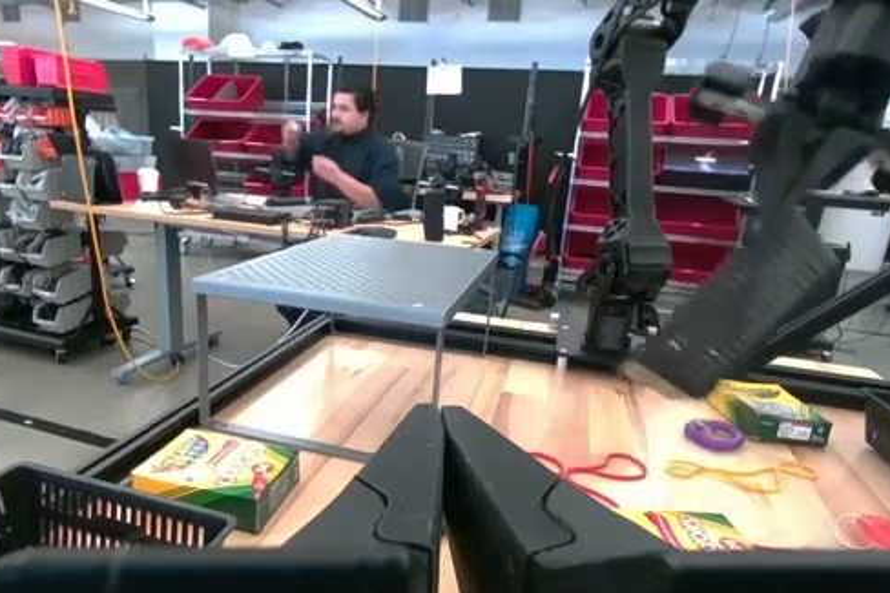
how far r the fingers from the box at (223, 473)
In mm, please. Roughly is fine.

335mm

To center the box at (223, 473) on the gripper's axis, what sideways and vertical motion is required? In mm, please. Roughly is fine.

left 125mm; down 176mm

